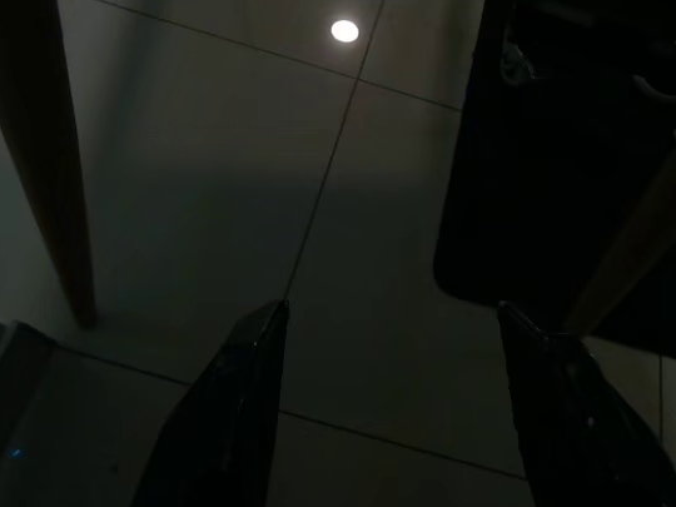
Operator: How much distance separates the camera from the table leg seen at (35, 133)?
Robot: Approx. 393 mm
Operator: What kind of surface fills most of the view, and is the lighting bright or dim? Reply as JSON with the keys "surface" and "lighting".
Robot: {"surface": "tiled floor", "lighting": "dim"}
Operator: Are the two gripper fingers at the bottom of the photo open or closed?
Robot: Open
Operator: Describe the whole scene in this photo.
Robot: A dim view looks down at a tiled floor, with two dark gripper fingers reaching in from the bottom edge. A brown, leg-like post stands at the left and another slants in at the right, in front of a large black object with a rounded corner. A small bright spot of light shines on the tiles near the top.
